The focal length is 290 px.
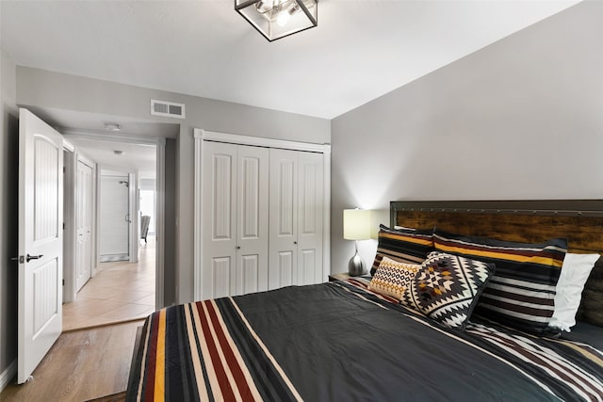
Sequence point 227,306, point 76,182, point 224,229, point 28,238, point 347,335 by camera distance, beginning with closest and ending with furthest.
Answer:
point 347,335 < point 227,306 < point 28,238 < point 224,229 < point 76,182

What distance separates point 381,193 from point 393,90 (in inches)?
40.4

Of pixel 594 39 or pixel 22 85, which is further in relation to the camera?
pixel 22 85

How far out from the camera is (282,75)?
2529 millimetres

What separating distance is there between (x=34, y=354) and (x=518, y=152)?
385 cm

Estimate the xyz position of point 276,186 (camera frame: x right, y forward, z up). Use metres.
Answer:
(-0.30, 3.46, 0.17)

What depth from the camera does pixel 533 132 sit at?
1.80m

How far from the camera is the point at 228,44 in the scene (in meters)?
2.05

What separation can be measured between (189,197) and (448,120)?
254 centimetres

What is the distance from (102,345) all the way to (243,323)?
2.12m

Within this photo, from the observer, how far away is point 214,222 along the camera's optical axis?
3.11m

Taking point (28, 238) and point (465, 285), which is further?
point (28, 238)

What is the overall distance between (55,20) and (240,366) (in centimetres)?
230

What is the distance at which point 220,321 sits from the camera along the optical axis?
1.56 m

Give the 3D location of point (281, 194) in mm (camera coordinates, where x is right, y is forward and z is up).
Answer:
(-248, 3494, 81)

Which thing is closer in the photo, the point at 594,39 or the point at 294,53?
the point at 594,39

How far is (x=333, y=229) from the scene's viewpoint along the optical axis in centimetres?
378

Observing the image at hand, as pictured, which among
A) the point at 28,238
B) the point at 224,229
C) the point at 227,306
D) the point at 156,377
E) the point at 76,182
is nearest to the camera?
the point at 156,377

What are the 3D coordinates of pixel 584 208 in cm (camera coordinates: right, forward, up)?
(154, 155, -4)

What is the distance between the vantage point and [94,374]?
2.26m

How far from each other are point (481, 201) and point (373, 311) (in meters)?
1.15

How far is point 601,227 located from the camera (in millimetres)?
1489

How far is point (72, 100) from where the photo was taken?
251 centimetres
